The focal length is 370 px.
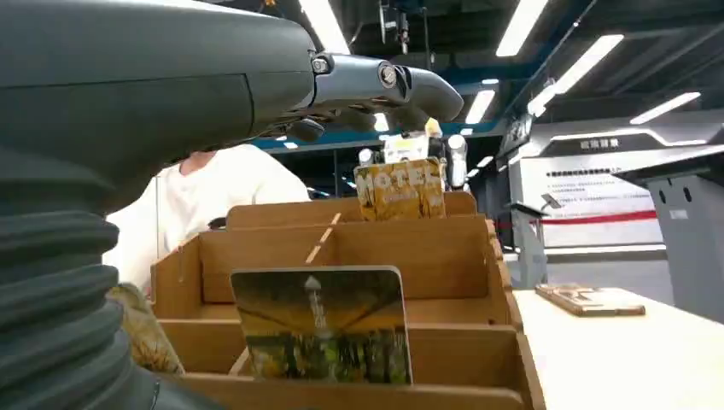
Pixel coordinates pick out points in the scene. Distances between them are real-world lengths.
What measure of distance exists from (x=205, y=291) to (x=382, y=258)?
5.23 inches

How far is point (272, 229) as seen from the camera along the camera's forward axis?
0.256 metres

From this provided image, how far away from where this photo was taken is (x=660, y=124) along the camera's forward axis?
5.473 meters

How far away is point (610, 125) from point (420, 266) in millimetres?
6611

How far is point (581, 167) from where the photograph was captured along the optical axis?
5576mm

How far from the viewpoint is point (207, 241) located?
0.265m

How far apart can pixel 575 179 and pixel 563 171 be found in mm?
207

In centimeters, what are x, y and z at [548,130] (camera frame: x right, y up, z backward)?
(282.8, 120.4, -569.1)

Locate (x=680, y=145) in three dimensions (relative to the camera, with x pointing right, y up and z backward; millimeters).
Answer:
(4692, 923, -5416)

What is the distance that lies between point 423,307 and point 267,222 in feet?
0.461

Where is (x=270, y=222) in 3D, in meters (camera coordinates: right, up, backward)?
(-0.077, -0.012, -0.291)

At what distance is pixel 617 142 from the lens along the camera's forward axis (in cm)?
554.4

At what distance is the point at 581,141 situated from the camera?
561.2 cm

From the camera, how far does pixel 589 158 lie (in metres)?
5.576

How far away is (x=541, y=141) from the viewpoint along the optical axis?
18.670ft

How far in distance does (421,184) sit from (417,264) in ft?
0.170

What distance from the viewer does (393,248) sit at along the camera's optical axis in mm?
241
